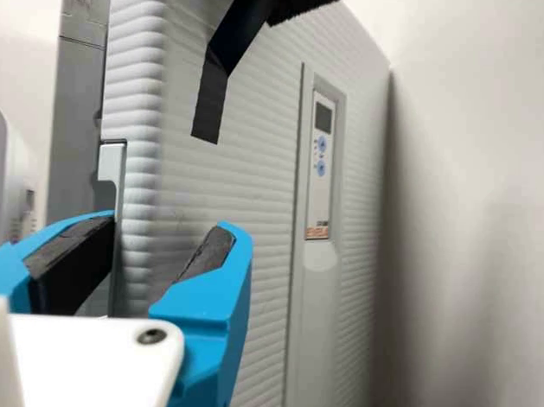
How much farther from the viewer is the spot at [422, 133] than the spot at [143, 202]? A rough figure will do.

approximately 23 cm

Tell me the distance between the spot at [396, 278] and the spot at [417, 361]. A rough figure will do.

approximately 7 cm

Compared with the spot at [417, 361], is the spot at [142, 203] closer to the camera?

yes

Tell me how far into the scene the spot at [411, 157] sits, measured from the camera. A rough figure will do.

approximately 35 cm

Work out how far the spot at [142, 203] is from the spot at [411, 157]. A rough figure will do.

approximately 28 cm

In three-dimensional space, how far apart are the spot at [422, 133] and the spot at [143, 202]? A rough figure will do.

approximately 29 cm

Camera-to-spot at [396, 278] range? A rough figure will do.

approximately 35 cm

